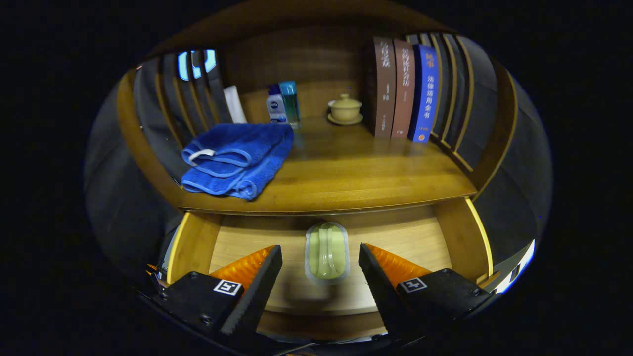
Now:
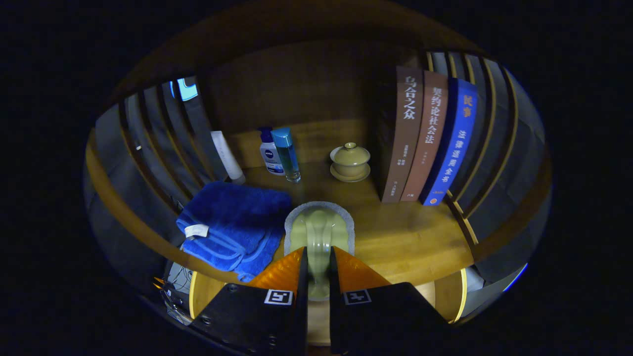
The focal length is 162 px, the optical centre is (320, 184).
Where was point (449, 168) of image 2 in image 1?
[427, 105]
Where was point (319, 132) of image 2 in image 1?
[318, 91]
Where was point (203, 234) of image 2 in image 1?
[209, 153]
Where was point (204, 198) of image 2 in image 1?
[213, 131]
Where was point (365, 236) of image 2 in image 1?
[362, 156]
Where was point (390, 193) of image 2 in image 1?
[381, 127]
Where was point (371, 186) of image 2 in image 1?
[364, 129]
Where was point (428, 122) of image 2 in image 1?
[402, 71]
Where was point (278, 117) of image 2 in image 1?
[283, 79]
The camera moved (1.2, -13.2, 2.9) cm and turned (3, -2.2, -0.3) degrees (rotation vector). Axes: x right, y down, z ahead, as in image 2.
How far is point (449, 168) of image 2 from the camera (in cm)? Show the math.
In image 1: (427, 105)
Lens distortion: too large to triangulate
Estimated depth: about 19.5 cm
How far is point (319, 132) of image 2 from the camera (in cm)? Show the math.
In image 1: (318, 91)
Lens distortion: too large to triangulate
Estimated depth: about 35.8 cm
